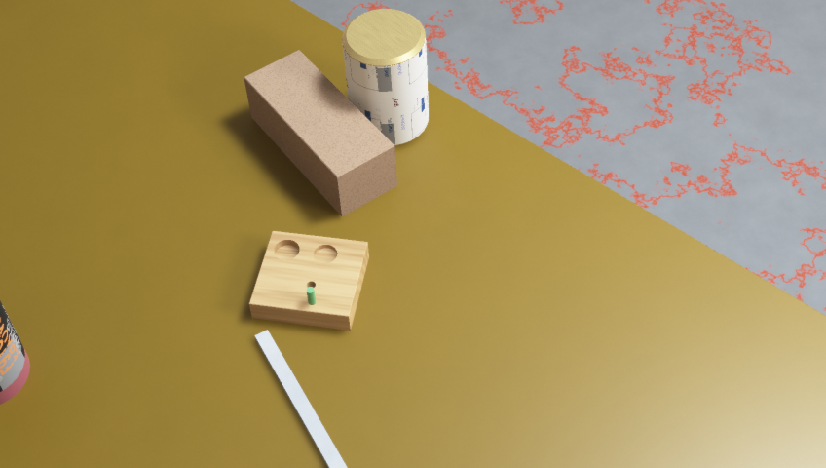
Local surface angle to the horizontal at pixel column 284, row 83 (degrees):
0
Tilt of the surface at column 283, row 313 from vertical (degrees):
1
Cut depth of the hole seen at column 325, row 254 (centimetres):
0.5
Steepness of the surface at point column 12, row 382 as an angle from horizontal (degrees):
89
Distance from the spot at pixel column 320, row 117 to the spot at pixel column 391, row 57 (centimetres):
8.8
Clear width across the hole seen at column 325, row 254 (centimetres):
2.1
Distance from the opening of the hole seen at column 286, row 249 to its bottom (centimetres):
0.7
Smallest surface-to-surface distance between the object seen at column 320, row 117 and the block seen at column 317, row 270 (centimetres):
3.9
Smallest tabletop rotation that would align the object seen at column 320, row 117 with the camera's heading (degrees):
33
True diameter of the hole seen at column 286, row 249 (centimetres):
2.2
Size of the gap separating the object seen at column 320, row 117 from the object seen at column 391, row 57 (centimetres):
0.5
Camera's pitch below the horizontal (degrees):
51
